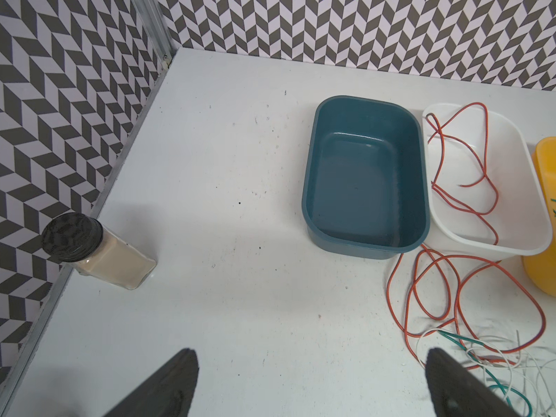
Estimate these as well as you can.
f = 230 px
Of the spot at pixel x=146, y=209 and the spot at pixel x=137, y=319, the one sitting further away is the spot at pixel x=146, y=209.
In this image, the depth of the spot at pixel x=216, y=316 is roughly 30.3 cm.
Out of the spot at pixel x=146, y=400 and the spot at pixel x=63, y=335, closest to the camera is the spot at pixel x=146, y=400.
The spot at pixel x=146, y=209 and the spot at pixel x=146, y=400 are 36.5 cm apart.
